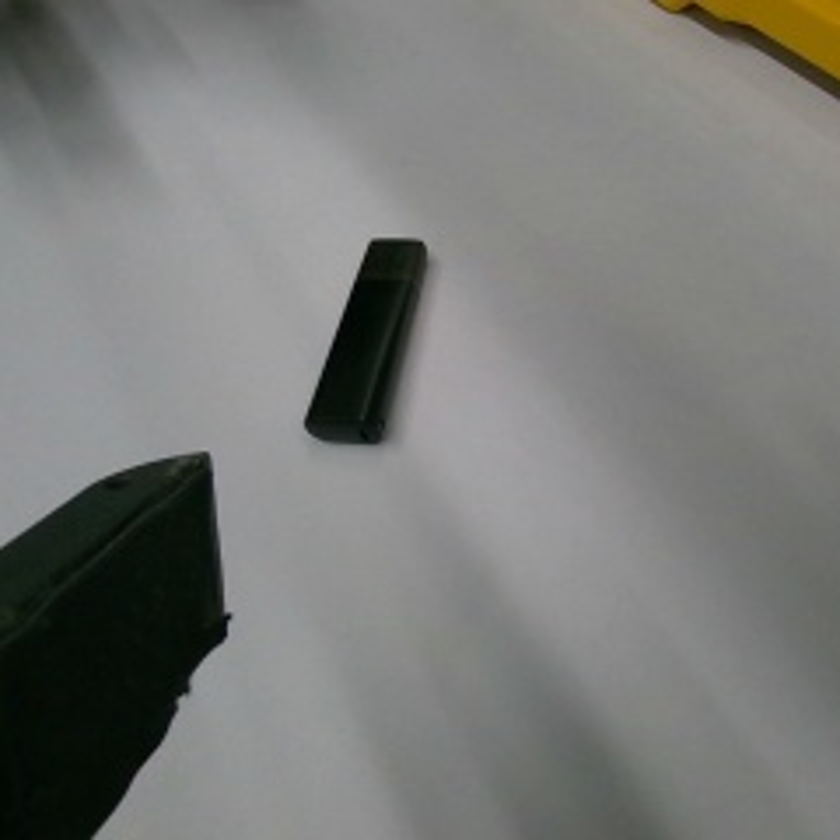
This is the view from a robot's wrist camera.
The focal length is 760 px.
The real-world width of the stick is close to 0.7 inches.
